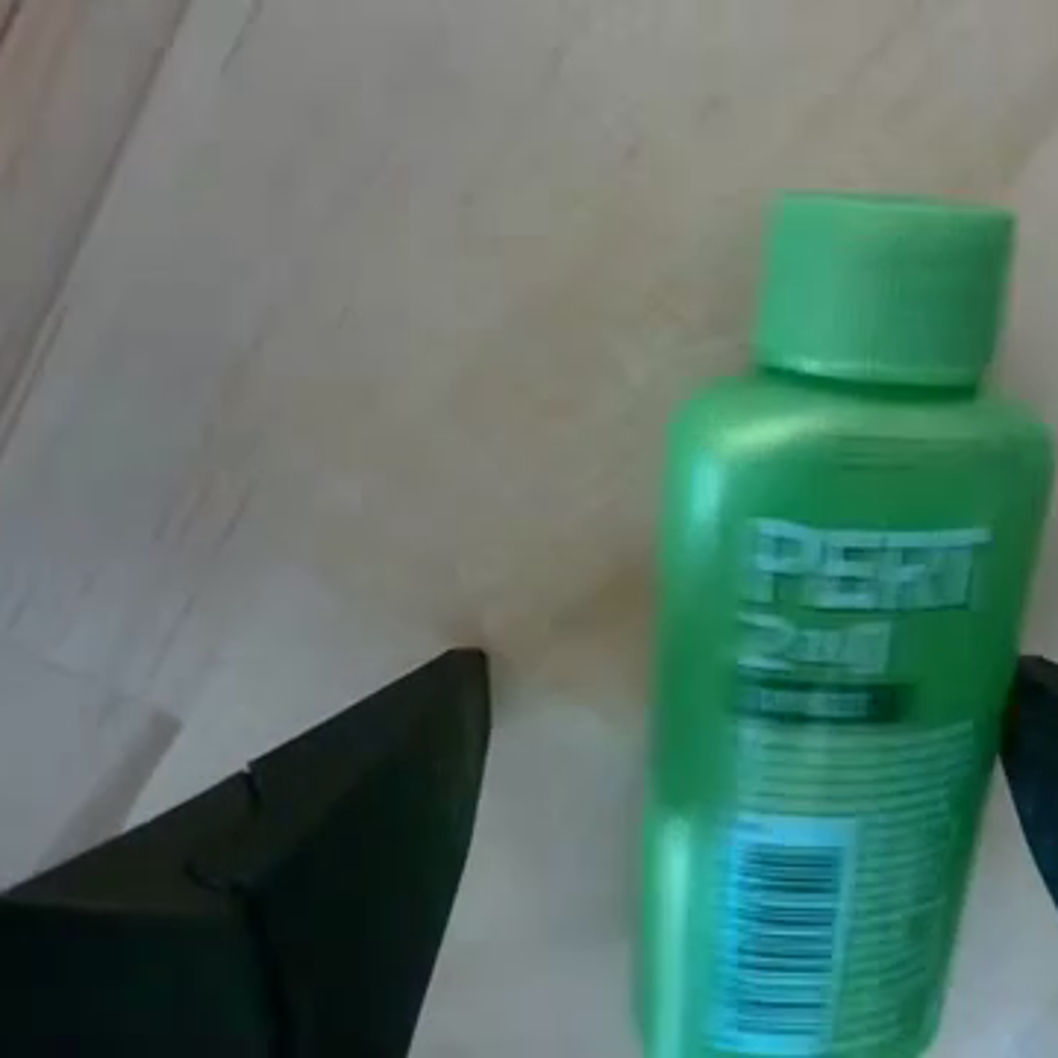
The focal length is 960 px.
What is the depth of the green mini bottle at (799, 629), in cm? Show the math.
Actual size ≈ 3.6 cm
Endpoints: (660, 622), (1018, 640)
Apparent size = √((1018 - 660)² + (640 - 622)²) = 358 px
Distance = focal length × actual size / apparent size = 960 × 3.6 / 358 = 9.7 cm
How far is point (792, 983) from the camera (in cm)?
9.8
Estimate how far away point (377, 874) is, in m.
0.074
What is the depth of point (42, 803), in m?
0.103
